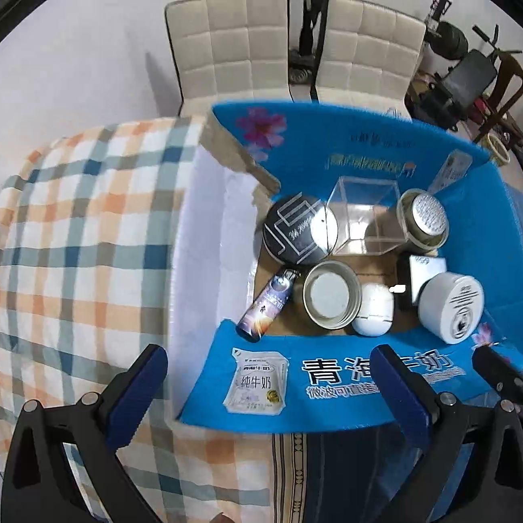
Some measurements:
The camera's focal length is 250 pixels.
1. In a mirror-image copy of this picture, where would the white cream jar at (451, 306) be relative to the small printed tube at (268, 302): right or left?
left
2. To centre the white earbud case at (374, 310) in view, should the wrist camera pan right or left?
right
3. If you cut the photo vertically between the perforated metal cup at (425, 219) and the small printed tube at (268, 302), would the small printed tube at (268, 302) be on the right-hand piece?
no
